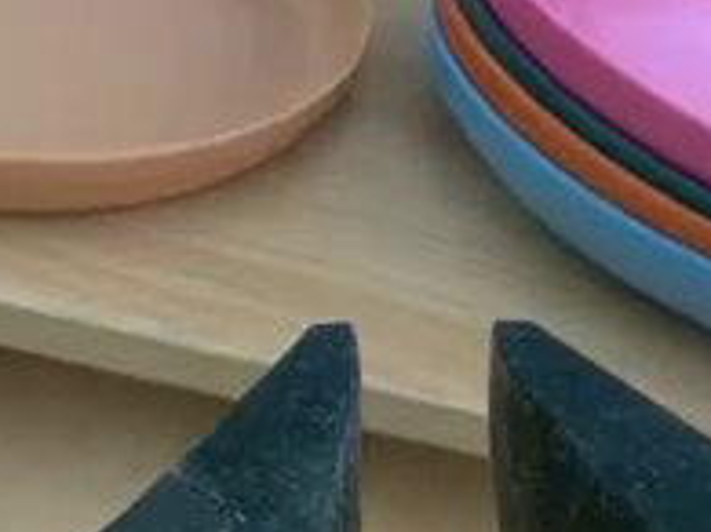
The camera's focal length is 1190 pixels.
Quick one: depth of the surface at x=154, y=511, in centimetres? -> Depth: 7.1 centimetres.
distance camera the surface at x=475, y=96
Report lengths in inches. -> Looks like 10.0 inches.
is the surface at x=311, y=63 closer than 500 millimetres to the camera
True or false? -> true
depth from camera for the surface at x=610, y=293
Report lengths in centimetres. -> Looks like 26.8 centimetres.
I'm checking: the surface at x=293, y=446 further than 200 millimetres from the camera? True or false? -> false
